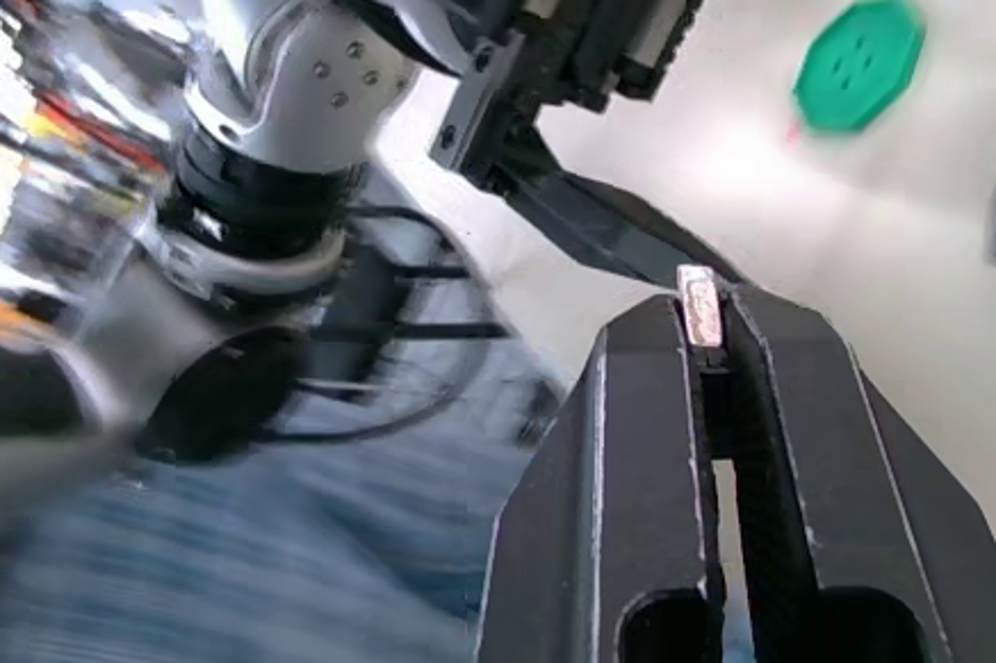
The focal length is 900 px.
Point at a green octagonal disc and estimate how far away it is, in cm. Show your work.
Location: (858, 67)
Endpoints: (805, 118), (915, 9)
Apparent size = sqrt((915 - 805)^2 + (118 - 9)^2) = 155 px
Physical size: about 4.6 cm
Depth = focal length * physical size / apparent size = 900 * 4.6 / 155 = 26.7 cm
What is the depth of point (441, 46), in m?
0.217
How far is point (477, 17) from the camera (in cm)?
19.7
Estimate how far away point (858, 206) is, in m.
0.262
